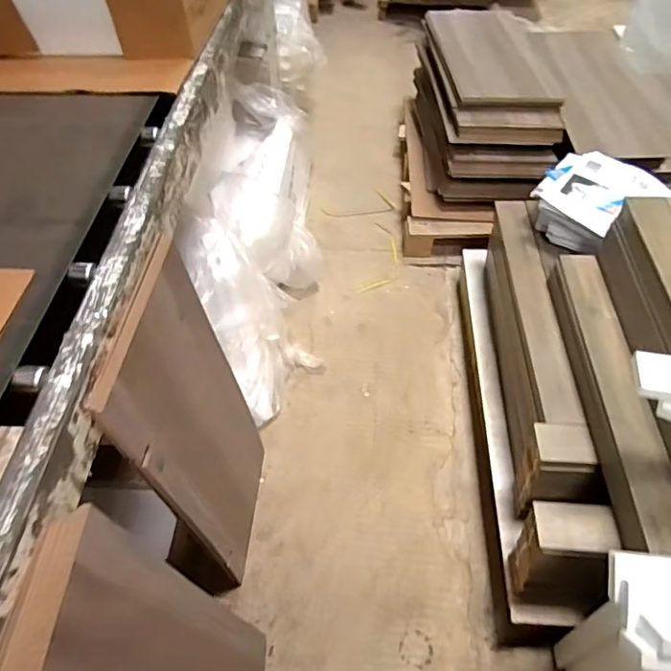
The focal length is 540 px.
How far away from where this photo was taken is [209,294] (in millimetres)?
1522

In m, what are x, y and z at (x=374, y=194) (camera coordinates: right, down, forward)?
(0.187, -0.680, 2.605)

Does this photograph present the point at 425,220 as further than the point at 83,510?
Yes

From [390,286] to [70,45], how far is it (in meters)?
1.308

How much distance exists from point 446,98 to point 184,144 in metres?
1.343

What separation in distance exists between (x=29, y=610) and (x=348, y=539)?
0.977 meters

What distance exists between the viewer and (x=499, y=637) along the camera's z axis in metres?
1.281

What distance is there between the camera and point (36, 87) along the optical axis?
1.355 metres

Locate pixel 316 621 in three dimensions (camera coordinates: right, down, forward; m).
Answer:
(-0.046, 0.701, 1.326)

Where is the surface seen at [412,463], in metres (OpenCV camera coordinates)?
(0.229, 0.379, 1.604)

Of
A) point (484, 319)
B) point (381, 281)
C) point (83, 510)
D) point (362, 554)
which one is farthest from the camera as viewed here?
point (381, 281)

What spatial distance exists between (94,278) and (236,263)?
76.9cm

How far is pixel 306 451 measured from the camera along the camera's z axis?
5.399 feet

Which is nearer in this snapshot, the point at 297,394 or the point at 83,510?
the point at 83,510

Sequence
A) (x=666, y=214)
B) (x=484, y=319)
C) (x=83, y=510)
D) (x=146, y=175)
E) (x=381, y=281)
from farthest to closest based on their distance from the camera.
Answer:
(x=381, y=281) → (x=484, y=319) → (x=666, y=214) → (x=146, y=175) → (x=83, y=510)

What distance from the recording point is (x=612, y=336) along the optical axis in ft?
3.972

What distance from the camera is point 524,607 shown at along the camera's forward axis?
46.78 inches

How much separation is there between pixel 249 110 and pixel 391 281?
3.891 ft

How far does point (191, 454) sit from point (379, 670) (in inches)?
27.19

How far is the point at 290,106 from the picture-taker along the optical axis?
8.874 ft

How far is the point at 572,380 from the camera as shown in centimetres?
125.2

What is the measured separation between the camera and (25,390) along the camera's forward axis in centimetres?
73.4

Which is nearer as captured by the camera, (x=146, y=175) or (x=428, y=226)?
(x=146, y=175)
